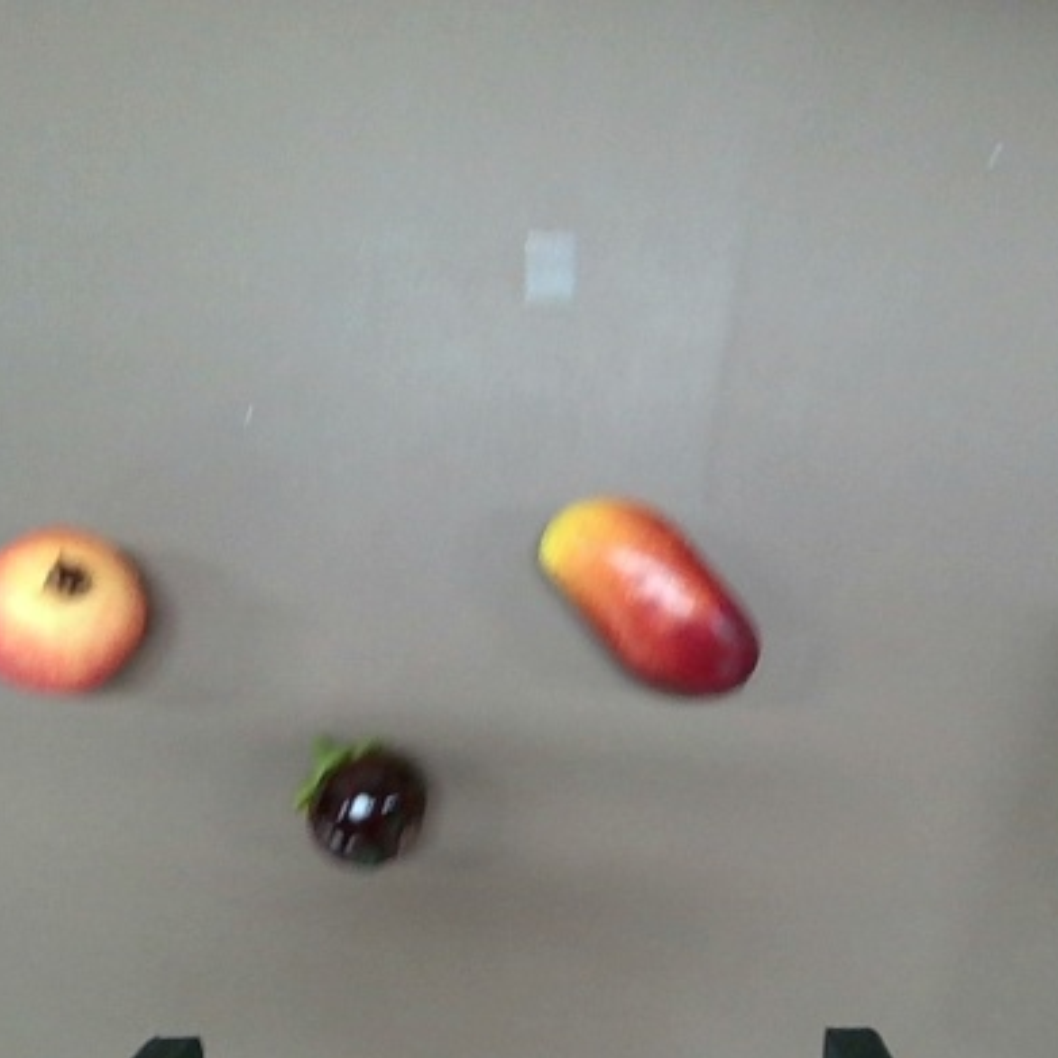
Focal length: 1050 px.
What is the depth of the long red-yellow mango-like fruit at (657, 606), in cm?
51.0
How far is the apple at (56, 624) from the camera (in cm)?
49.3
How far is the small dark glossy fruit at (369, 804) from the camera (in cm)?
52.1
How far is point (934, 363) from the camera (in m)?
0.532
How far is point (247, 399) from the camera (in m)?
0.524
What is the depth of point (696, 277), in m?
0.522
